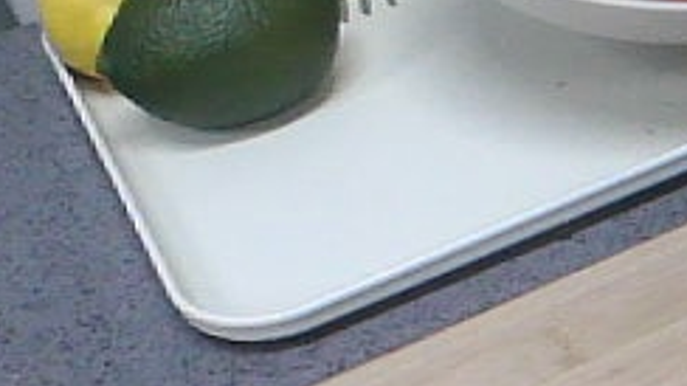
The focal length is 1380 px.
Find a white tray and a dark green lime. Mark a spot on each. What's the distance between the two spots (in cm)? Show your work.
White tray: at (474, 128), depth ~ 48.1 cm
Dark green lime: at (223, 38), depth ~ 46.5 cm
Difference across the image ~ 8.9 cm
Depth difference = 48.1 - 46.5 = 1.6 cm
Distance = sqrt(difference across the image**2 + depth difference**2) = sqrt(8.9**2 + 1.6**2) = 9.0 cm
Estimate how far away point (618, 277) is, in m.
0.390
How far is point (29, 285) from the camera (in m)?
0.455
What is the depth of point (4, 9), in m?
0.616
